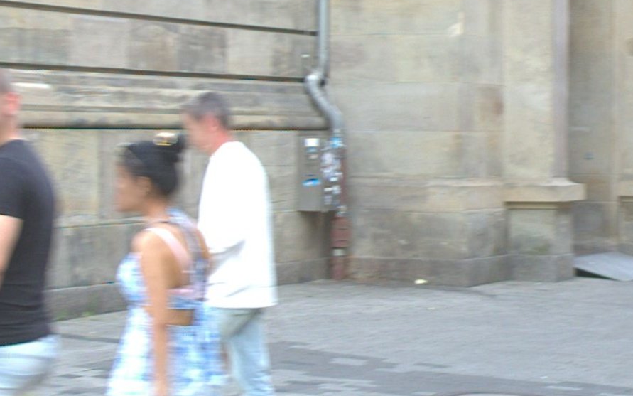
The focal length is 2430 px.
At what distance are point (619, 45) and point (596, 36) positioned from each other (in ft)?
0.99

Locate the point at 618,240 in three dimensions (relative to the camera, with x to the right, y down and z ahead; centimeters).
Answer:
(340, 48, 2739)

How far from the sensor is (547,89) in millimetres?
24398

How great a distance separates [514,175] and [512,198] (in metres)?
0.28

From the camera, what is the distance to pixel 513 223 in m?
23.9

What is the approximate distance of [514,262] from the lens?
2390 centimetres

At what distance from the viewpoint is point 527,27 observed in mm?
24440

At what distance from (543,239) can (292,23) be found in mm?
3517

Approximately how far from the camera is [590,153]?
81.2 ft

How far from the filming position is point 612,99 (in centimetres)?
2739

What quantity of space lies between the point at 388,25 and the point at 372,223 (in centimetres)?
193

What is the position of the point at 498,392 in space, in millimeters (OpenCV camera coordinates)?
(1167, 1240, 15607)

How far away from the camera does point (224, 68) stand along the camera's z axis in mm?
21691

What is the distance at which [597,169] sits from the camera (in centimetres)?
2745

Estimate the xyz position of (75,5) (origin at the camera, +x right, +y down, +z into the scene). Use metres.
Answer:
(-1.90, -1.51, 19.22)

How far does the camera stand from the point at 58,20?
18955 millimetres
